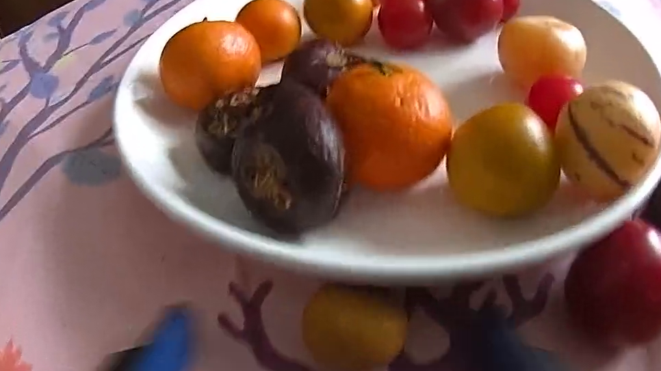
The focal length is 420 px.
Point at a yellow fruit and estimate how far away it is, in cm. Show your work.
Location: (353, 331)
Opposite edges: (302, 322), (403, 345)
Size in the image = √((403 − 302)² + (345 − 322)²) = 104 px
Physical size ≈ 2.7 cm
Distance = focal length × physical size ÷ size in the image = 420 × 2.7 ÷ 104 = 10.9 cm
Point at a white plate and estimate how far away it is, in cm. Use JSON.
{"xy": [417, 236], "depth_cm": 13.4}
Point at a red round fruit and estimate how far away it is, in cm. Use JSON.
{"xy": [623, 285], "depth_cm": 9.3}
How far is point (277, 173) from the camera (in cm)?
11.9
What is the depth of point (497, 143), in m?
0.118
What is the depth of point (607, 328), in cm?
9.7
